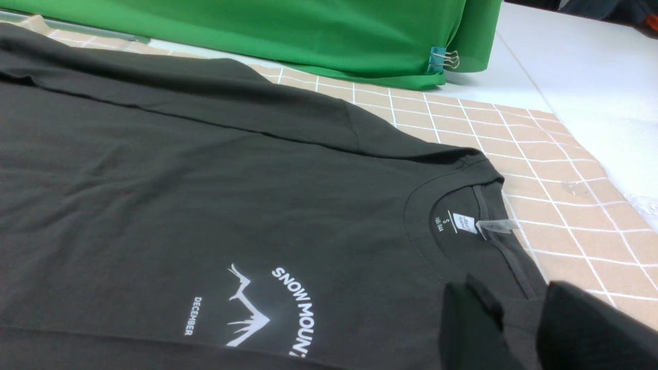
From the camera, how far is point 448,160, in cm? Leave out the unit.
50.0
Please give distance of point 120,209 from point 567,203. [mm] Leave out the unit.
410
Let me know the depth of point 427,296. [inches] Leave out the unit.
13.4
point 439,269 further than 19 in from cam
No.
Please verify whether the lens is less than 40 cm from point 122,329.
Yes.
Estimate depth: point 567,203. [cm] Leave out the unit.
46.8
